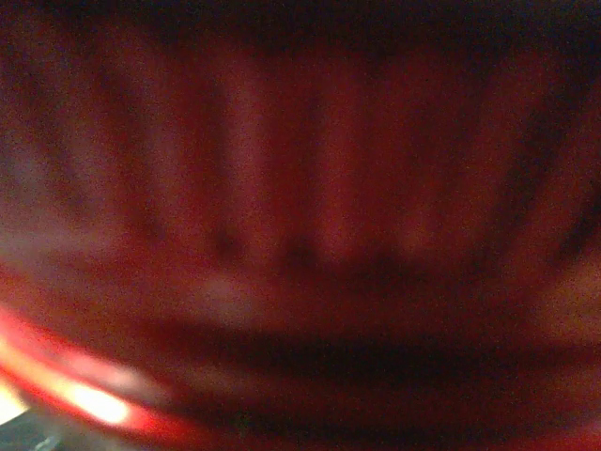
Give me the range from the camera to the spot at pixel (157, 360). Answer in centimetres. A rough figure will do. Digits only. 4
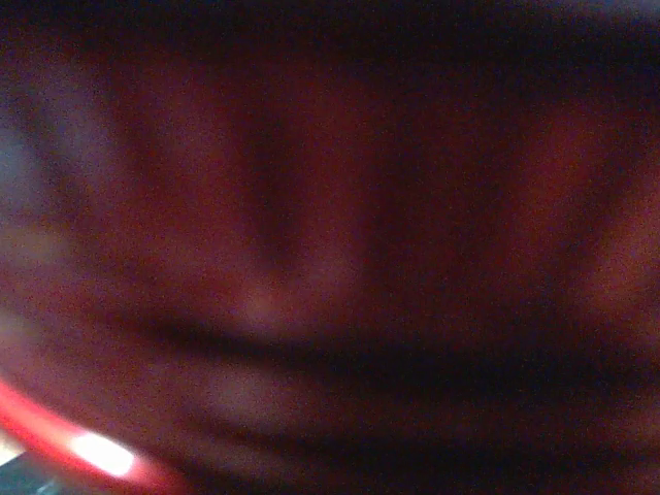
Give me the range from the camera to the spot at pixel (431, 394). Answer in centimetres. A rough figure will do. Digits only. 4
